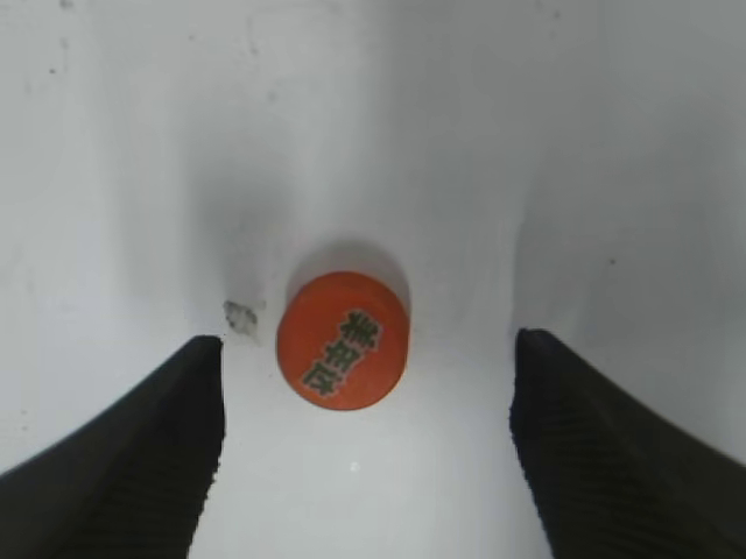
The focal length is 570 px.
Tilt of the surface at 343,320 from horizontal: 12°
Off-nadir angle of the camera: 21°
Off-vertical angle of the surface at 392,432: 90°
